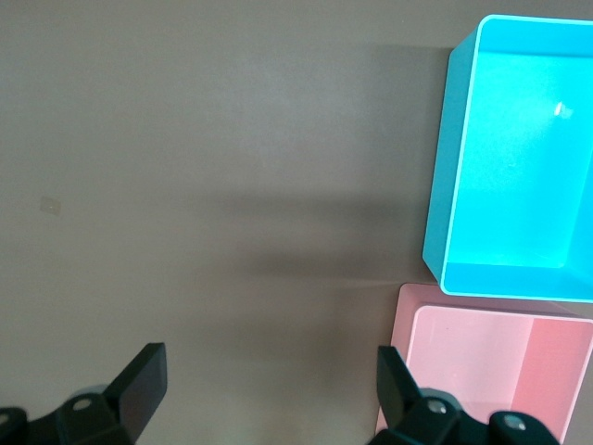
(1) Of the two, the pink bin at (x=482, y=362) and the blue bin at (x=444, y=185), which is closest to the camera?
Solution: blue bin
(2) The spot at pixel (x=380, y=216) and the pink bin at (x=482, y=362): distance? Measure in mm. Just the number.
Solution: 303
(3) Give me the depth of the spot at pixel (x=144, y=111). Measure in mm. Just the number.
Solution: 496
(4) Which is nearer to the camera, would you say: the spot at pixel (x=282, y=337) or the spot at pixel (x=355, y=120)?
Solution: spot at pixel (x=355, y=120)
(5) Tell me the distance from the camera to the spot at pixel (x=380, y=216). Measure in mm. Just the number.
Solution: 529
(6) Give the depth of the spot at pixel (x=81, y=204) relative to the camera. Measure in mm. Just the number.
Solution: 526
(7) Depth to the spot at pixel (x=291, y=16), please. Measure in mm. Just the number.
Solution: 467
